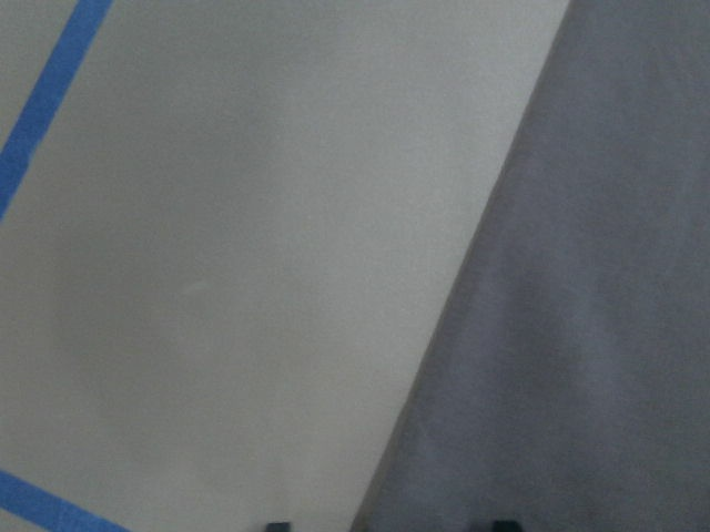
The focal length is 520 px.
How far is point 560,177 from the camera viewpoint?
0.523ft

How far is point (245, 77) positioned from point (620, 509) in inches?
6.84

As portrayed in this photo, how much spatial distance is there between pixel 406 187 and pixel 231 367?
76 millimetres

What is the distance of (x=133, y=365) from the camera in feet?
0.510

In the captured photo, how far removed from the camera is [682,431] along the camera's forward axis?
0.506ft

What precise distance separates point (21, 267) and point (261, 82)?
0.093m

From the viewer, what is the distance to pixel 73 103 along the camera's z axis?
16.0cm

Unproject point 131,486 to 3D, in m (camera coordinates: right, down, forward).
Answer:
(-0.067, 0.065, 0.153)

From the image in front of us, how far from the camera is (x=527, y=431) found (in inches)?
6.08

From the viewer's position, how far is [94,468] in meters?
0.153

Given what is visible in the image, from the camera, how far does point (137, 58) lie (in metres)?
0.161

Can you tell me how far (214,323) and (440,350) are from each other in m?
0.069

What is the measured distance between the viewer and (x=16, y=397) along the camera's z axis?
0.508ft

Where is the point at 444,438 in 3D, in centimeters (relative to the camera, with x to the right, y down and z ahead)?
(2.7, 5.1, 15.4)

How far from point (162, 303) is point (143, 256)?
0.015 m

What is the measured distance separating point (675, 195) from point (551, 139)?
0.042 metres

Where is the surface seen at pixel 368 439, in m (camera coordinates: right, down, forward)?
(0.004, 0.051, 0.154)

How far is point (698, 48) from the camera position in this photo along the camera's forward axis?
162 mm
